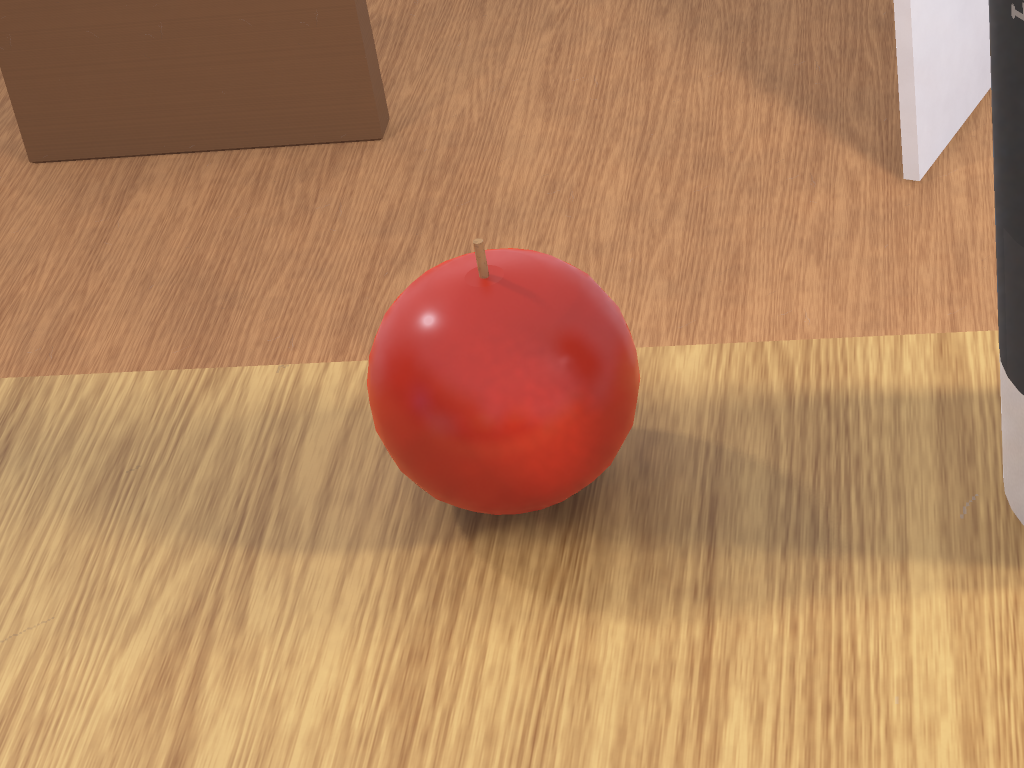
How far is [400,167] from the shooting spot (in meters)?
2.006

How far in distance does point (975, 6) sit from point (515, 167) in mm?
414

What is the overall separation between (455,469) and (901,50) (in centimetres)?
131.0

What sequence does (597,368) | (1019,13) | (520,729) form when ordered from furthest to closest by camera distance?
(597,368) > (520,729) > (1019,13)

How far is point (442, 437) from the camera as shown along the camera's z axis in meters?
0.548

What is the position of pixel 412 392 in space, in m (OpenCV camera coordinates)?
(-0.024, 0.002, 0.549)

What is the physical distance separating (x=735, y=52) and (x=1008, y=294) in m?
1.603

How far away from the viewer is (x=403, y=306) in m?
0.562

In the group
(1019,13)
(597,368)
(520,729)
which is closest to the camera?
(1019,13)

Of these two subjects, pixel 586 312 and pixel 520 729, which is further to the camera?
pixel 586 312

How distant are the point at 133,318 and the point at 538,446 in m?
1.357

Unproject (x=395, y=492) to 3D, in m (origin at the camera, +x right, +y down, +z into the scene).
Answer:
(-0.031, 0.029, 0.597)

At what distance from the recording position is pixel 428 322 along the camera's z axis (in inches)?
21.71

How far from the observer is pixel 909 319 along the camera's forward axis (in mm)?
1697

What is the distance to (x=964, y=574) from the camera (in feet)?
1.763

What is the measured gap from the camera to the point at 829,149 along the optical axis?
75.62 inches

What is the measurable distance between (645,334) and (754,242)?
147 millimetres

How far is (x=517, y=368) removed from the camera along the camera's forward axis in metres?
0.541

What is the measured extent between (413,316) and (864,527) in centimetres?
12.3

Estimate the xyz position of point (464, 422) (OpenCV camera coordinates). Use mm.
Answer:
(-11, 9, 544)

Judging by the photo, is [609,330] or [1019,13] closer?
[1019,13]

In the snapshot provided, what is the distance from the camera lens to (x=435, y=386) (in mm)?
545
